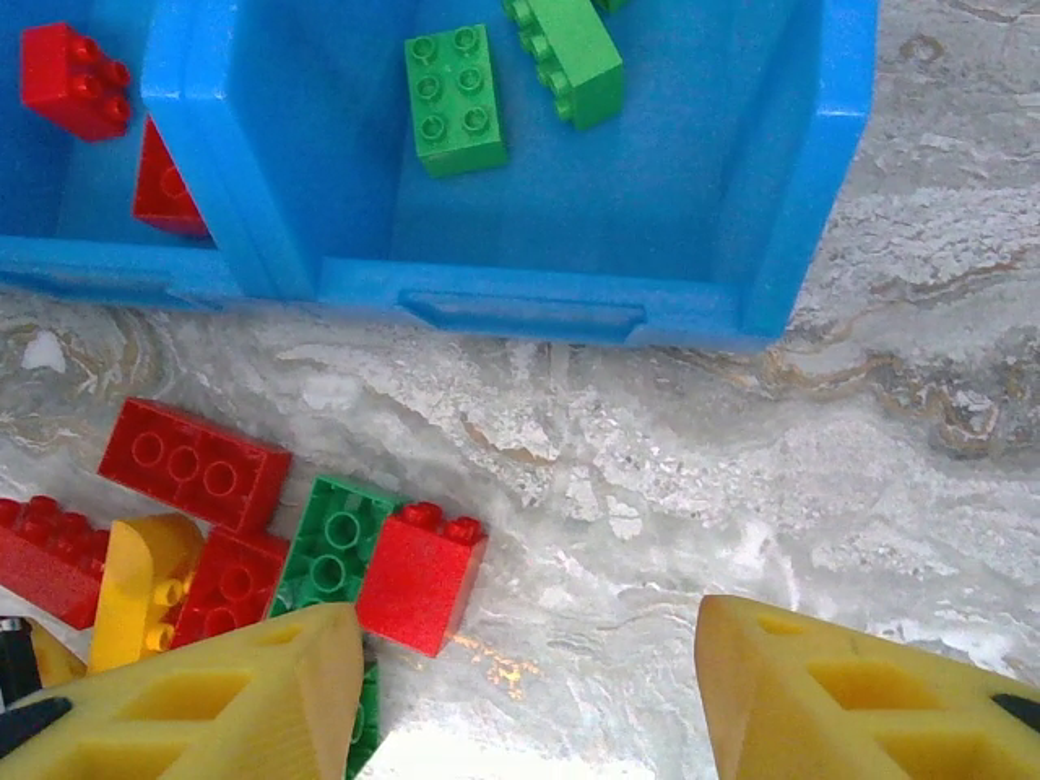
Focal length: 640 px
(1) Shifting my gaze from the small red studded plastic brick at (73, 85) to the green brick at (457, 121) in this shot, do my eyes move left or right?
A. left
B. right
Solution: B
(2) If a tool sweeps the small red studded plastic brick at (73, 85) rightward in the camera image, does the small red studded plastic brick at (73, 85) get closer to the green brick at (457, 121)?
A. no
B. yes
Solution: B
